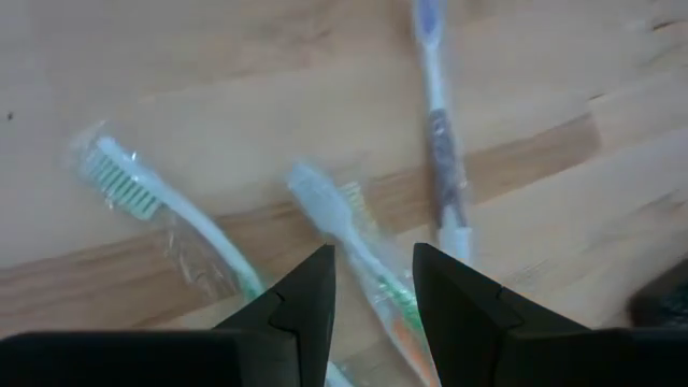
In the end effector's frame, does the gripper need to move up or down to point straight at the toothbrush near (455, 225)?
down
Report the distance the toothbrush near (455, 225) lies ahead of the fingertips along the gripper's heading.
7.3 cm
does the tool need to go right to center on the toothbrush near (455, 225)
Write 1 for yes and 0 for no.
1
